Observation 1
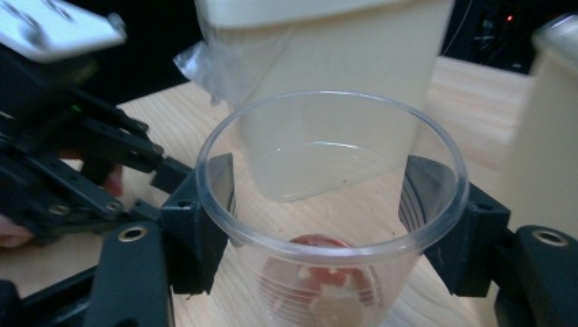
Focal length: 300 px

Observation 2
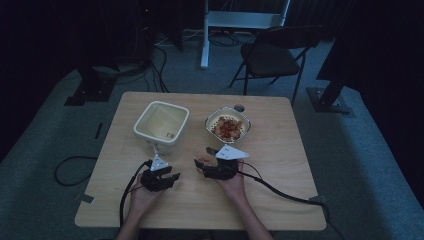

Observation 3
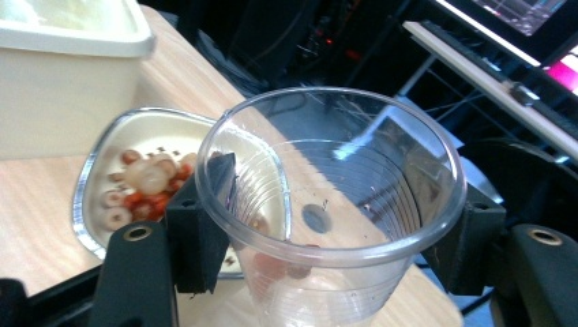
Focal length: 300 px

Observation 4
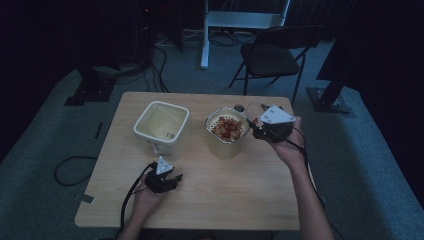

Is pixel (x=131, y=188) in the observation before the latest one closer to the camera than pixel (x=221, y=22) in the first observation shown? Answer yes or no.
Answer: No
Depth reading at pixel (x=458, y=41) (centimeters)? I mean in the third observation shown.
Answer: 148.3 cm
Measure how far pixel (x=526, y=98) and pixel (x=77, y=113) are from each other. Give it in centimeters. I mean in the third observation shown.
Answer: 151.9 cm
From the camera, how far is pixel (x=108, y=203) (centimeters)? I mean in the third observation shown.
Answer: 18.8 cm
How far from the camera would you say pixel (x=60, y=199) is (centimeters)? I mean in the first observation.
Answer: 14.1 cm
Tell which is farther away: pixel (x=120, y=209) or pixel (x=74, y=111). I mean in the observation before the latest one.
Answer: Pixel (x=74, y=111)
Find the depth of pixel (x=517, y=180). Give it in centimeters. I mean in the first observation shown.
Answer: 13.0 cm
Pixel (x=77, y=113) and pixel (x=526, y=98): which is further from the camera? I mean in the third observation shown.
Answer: Pixel (x=526, y=98)
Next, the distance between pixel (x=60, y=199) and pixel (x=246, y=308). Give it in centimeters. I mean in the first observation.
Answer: 11.2 cm
